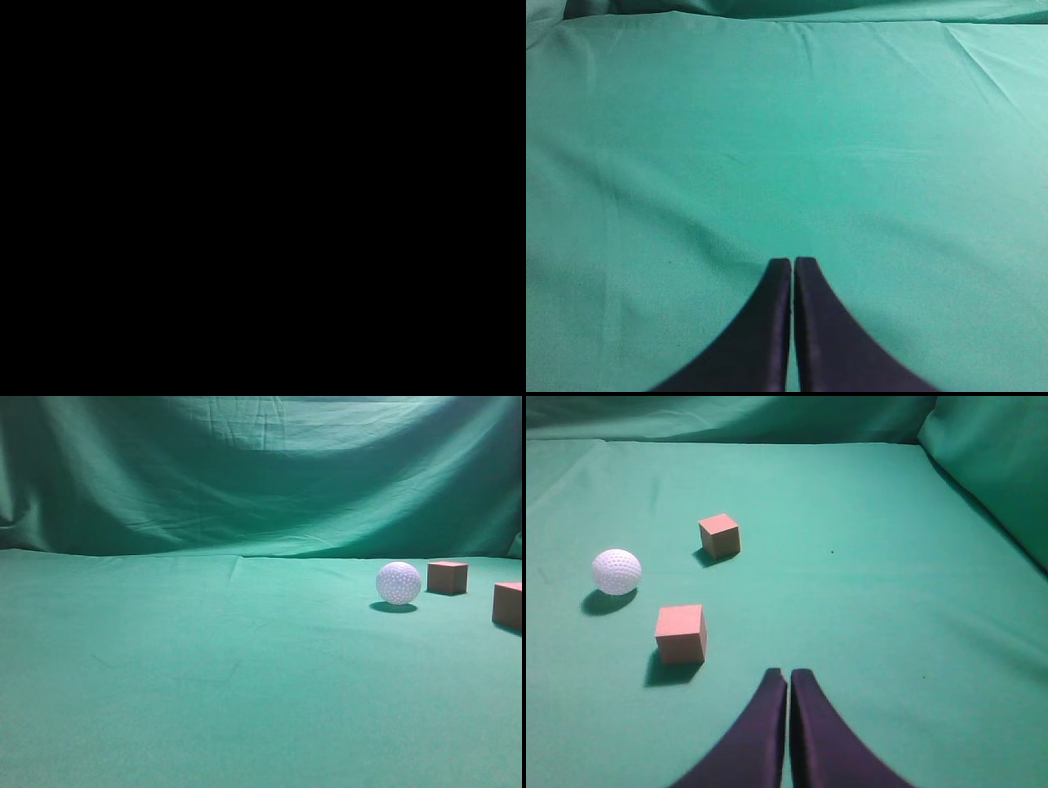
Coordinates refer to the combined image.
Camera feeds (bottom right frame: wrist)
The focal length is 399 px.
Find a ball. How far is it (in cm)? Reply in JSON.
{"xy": [616, 571], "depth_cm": 33.0}
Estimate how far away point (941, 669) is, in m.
0.29
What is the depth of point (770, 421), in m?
0.67
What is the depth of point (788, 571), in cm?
38.2
